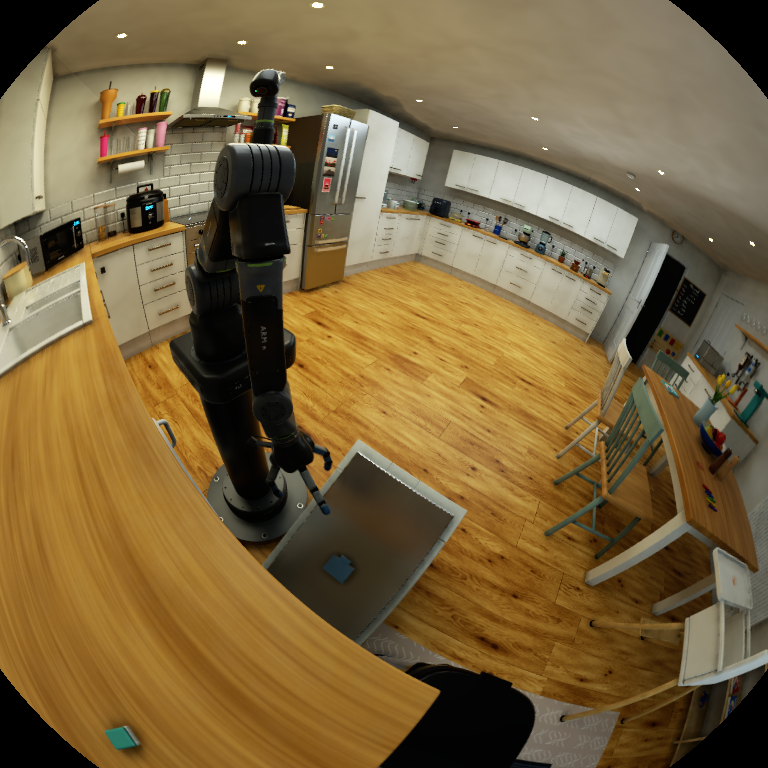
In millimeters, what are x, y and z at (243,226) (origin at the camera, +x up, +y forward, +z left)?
(197, 294, 176)

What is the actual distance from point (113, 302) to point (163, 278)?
43.4cm

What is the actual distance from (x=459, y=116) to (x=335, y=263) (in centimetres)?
247.9

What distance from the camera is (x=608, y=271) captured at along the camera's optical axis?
10.058 ft

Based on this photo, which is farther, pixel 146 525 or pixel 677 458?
pixel 677 458

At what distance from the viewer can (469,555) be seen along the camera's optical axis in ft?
3.774

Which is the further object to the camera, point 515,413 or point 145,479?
point 515,413

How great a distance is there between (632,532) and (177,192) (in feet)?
14.573

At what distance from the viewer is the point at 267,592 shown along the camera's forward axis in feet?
0.791

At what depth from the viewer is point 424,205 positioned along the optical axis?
446.0 centimetres

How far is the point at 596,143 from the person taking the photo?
4.901ft

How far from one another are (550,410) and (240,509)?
2.315 metres

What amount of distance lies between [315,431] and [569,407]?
217.6cm

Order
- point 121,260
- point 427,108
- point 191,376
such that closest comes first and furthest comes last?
point 191,376 < point 121,260 < point 427,108

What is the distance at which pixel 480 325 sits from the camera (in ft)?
10.302

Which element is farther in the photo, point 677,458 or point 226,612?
point 677,458

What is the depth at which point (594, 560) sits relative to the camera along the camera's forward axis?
1.131 m

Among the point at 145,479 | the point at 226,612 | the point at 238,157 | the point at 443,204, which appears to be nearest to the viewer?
the point at 226,612

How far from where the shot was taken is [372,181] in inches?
111.98

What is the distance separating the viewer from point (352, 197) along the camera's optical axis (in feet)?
8.720

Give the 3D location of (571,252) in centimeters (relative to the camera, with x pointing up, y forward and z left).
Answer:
(211.2, 361.4, -301.2)

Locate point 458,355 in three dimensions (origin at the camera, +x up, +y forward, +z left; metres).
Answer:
(0.254, 2.506, -0.665)

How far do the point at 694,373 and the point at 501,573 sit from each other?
11.105 ft
